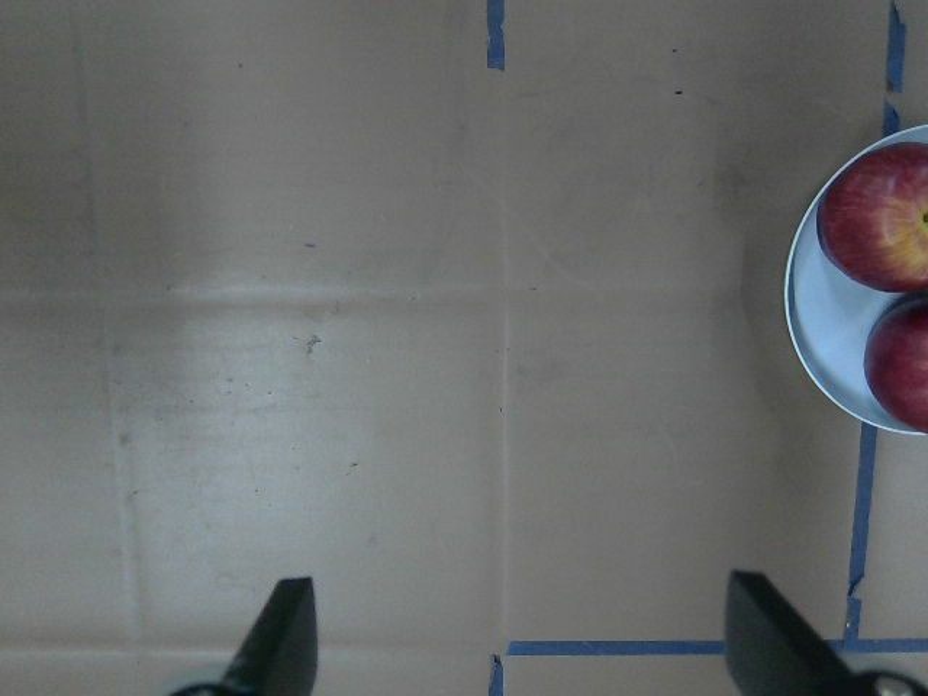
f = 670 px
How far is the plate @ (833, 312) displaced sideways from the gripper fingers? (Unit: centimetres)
right by 20.7 centimetres
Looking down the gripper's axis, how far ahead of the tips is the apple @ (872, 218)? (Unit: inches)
roughly 7.7 inches
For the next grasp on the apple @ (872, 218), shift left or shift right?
right
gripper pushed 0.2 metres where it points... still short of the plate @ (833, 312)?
yes
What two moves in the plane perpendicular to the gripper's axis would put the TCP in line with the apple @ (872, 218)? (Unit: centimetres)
right by 19.2 centimetres, up by 10.6 centimetres
